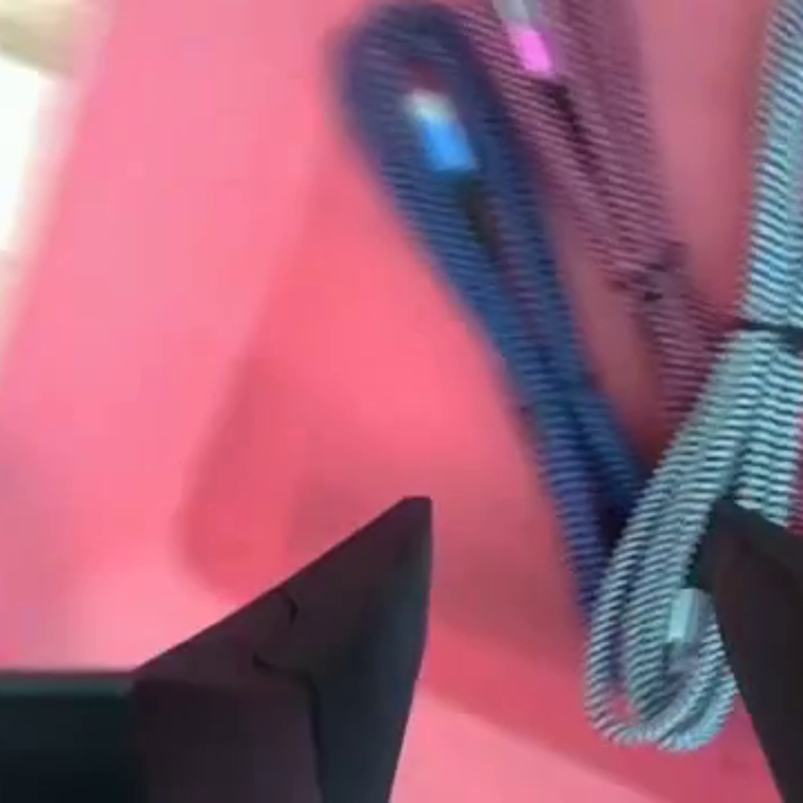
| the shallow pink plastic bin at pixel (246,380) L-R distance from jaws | 7.1 centimeters left |
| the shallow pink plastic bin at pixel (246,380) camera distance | 17.2 centimeters |
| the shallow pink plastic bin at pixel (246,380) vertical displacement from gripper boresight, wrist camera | 0.1 centimeters up |
